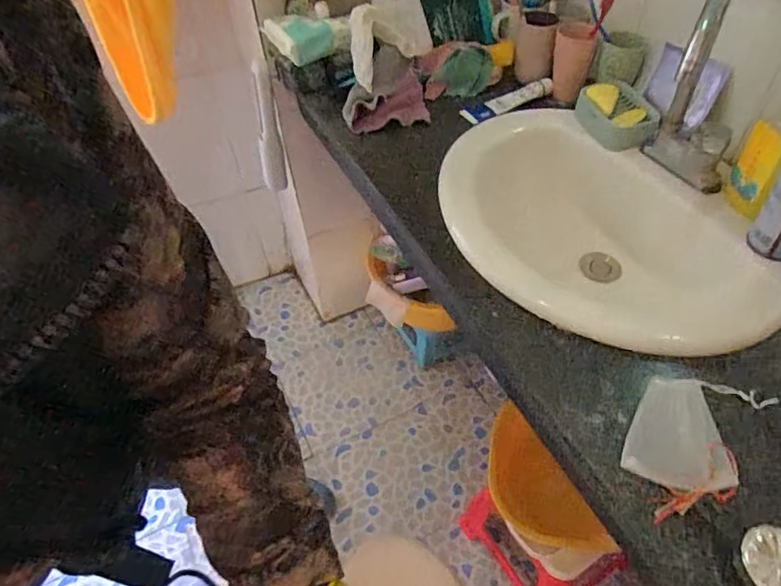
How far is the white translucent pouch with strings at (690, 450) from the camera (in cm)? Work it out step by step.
Endpoints: (721, 384), (656, 523)
Real size ≈ 14.6 cm
Apparent size = √((721 − 656)² + (523 − 384)²) = 153 px
Focal length ≈ 520 px
Depth = focal length × real size / apparent size = 520 × 14.6 / 153 = 49.6 cm
